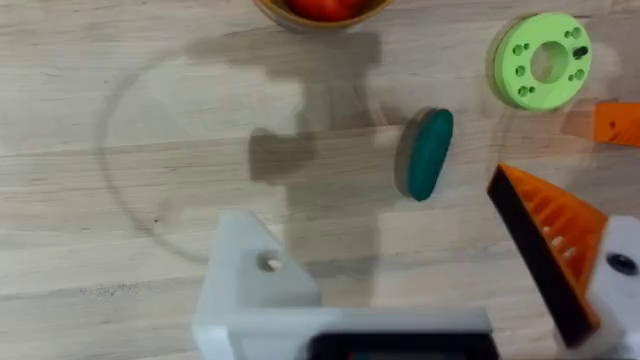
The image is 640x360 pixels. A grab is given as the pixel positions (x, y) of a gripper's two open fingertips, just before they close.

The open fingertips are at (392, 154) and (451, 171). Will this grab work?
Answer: Yes

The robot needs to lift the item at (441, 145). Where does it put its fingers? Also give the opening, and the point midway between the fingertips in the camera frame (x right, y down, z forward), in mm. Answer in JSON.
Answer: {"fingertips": [[400, 147], [448, 162]], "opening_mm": 52, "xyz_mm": [108, -29, 367]}

